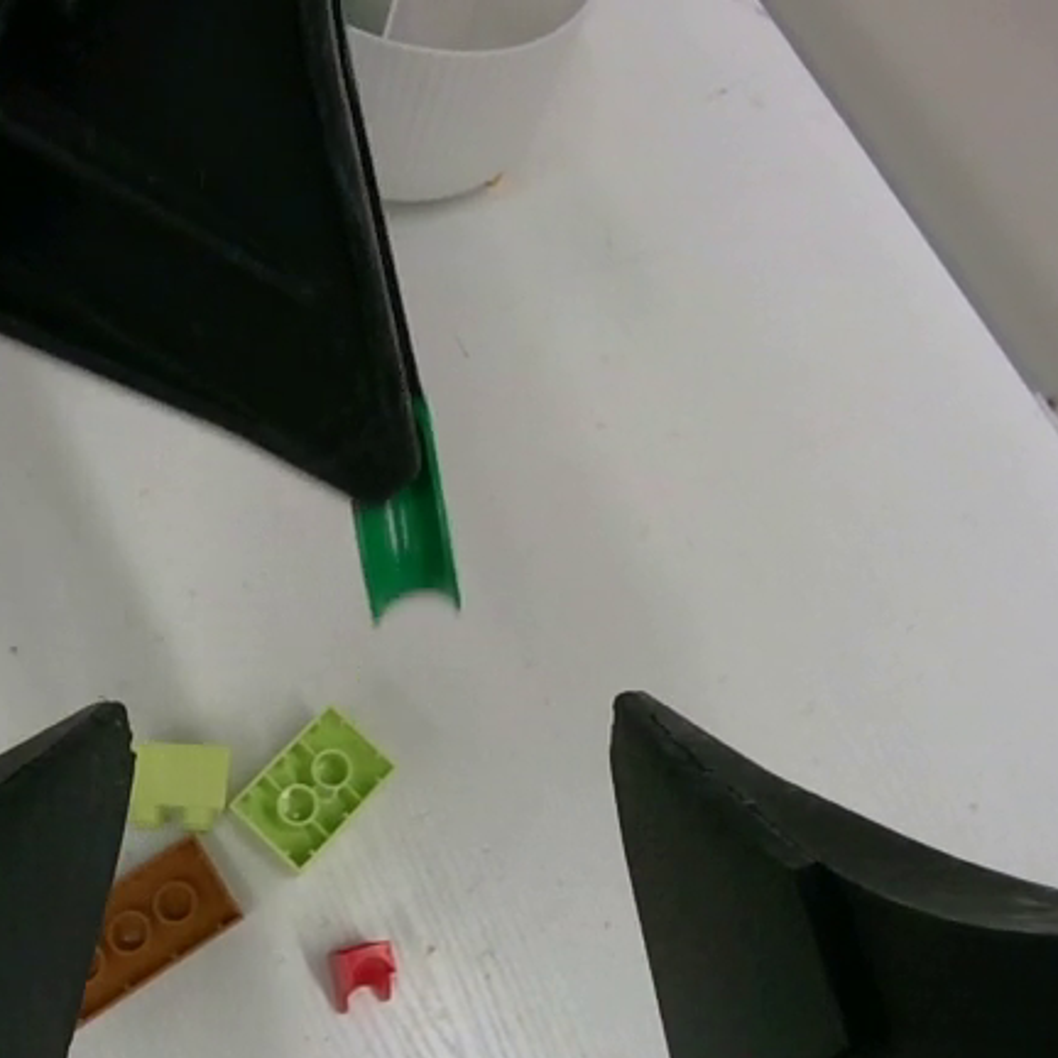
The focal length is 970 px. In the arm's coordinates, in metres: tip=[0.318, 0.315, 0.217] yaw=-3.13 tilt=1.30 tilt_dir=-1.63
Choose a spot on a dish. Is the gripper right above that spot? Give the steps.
Dish: pixel (461, 111)
Going straight down, the gripper lands at: (261, 883)
Error right in the image ≈ 0.055 m
Error up in the image ≈ 0.274 m
Image right, in the arm's axes = (cos(yaw), sin(yaw)) = (cos(-3.13), sin(-3.13)) = (-1.000, -0.012)
Image up, in the arm's axes = (-sin(yaw), cos(yaw)) = (0.012, -1.000)
Move = error right × image right + error up × image up = 0.055 × (-1.000, -0.012) + 0.274 × (0.012, -1.000) = (-0.052, -0.275) m
New position = tip + move = (0.318, 0.315) + (-0.052, -0.275) = (0.266, 0.040) m
Distance to move = √((-0.052)² + (-0.275)²) = 0.280 m
Lined up (within 0.02 m)? 0.280 ≥ 0.02, so no
